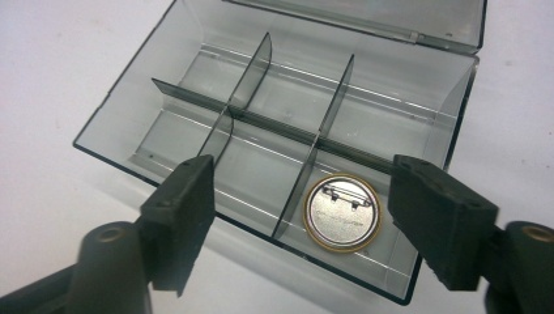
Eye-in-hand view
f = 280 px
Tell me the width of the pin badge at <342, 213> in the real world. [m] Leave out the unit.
0.041
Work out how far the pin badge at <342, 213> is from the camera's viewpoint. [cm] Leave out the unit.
15.9
